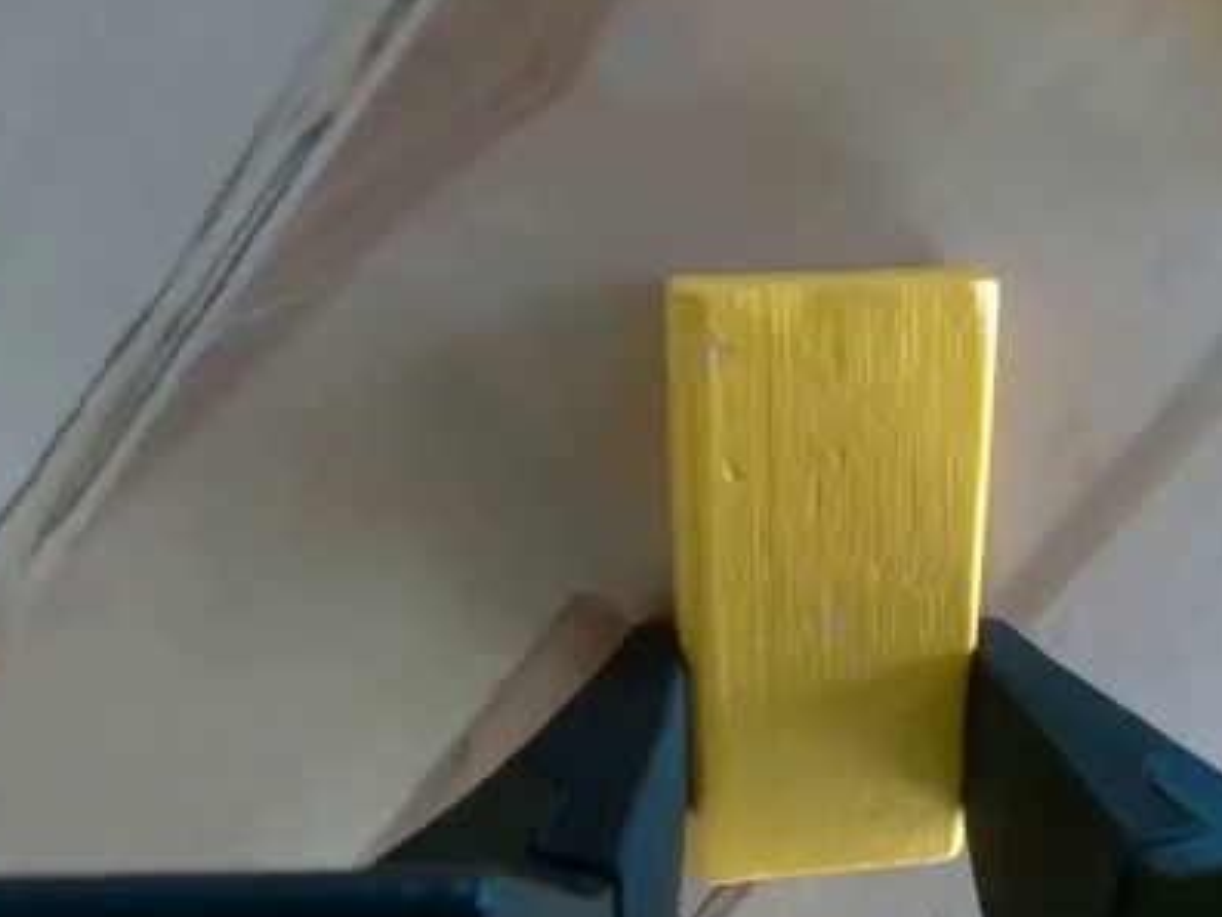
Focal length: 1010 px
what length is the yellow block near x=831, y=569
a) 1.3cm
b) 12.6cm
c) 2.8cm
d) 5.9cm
d) 5.9cm

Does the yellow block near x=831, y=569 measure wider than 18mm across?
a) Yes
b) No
a) Yes

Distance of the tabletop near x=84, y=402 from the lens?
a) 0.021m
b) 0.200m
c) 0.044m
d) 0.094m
d) 0.094m

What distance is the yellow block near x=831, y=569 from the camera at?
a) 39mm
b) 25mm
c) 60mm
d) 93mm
d) 93mm

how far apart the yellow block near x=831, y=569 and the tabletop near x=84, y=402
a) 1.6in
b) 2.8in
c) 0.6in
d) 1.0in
b) 2.8in

